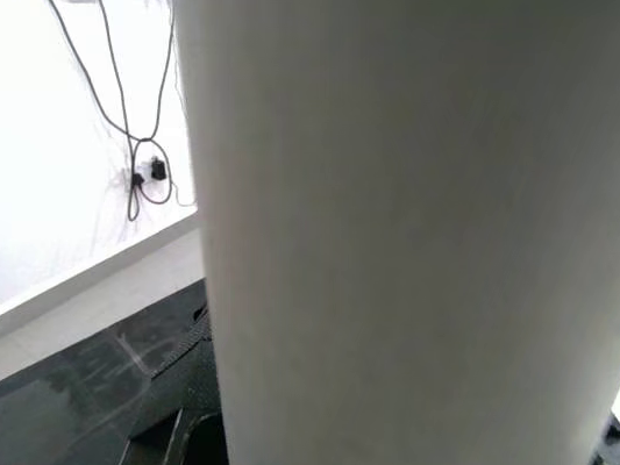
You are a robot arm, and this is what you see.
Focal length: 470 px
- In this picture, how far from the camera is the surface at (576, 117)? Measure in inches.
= 1.6
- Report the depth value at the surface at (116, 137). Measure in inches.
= 43.4
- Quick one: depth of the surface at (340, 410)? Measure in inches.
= 2.2
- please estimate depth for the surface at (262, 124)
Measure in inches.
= 1.7
